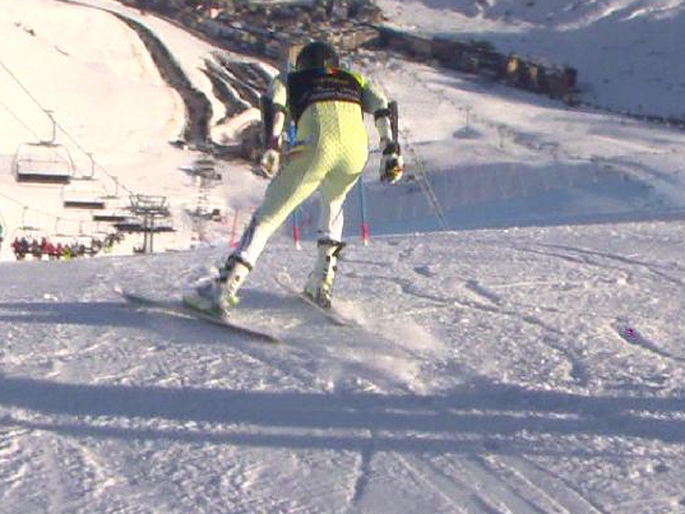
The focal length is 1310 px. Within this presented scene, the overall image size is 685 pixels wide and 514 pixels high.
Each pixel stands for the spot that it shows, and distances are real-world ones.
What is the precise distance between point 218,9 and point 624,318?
52.7 meters

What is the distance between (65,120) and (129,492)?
34134 mm

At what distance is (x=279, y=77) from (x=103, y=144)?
30205 millimetres

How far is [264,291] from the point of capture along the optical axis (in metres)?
5.87

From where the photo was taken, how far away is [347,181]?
5.35 metres

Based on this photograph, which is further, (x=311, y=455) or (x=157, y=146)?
(x=157, y=146)

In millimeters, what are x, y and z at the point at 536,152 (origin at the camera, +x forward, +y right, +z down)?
(34287, 5063, -2733)

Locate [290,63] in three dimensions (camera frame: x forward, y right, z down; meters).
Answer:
(5.45, -0.22, -0.81)

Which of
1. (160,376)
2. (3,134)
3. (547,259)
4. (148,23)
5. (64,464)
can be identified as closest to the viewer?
(64,464)

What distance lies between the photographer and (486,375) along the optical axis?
435 cm

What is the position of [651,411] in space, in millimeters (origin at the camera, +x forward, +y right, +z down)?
(3965, 930, 465)

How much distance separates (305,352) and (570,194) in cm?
1860

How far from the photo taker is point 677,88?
48.0 meters

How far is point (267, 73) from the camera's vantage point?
144ft

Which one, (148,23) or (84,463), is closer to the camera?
(84,463)

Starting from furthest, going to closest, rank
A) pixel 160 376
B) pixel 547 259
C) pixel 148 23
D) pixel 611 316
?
pixel 148 23
pixel 547 259
pixel 611 316
pixel 160 376

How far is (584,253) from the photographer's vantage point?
711cm

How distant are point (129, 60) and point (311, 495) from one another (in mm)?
39710

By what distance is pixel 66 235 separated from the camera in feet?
77.7

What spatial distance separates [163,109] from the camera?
126 ft

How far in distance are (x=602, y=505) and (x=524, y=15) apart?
186ft

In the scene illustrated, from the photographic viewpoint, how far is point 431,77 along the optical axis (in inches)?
1896

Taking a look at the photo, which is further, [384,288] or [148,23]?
[148,23]
